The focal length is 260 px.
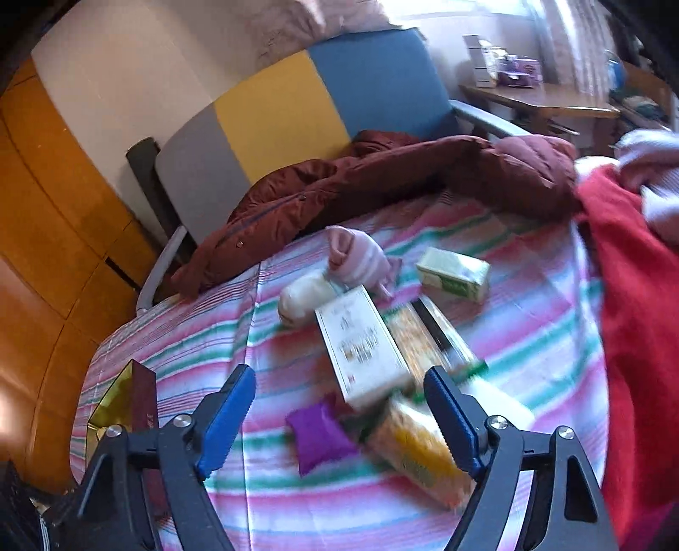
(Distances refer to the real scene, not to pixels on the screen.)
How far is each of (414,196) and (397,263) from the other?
0.146 meters

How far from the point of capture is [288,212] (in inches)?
15.27

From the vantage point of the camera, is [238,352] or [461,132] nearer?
[238,352]

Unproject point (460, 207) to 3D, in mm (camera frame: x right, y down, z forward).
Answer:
(168, -124, 318)

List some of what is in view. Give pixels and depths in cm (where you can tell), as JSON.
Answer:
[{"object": "white carton", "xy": [361, 348], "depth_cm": 20.0}, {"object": "desk", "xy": [539, 100]}, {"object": "green-white box", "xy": [454, 274], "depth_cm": 23.1}, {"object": "yellow tissue pack", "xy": [420, 449], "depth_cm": 15.0}, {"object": "white sock roll", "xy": [301, 297], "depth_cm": 26.2}, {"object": "pink sock", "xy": [357, 254], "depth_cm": 24.9}]

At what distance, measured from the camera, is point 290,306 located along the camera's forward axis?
26.3 centimetres

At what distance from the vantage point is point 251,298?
14.70 inches

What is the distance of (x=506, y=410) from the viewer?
0.494 feet

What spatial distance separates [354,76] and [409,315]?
79.2cm

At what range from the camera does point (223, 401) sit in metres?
0.083

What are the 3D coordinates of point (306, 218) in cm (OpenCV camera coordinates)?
(-4.9, -11.9, 38.3)

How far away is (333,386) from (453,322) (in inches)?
5.17

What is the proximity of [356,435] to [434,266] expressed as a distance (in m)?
0.175

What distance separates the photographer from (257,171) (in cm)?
79.8

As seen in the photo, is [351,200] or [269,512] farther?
[351,200]

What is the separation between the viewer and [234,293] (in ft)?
1.316

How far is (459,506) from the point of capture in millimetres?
121

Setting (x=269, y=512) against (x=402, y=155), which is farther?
(x=402, y=155)
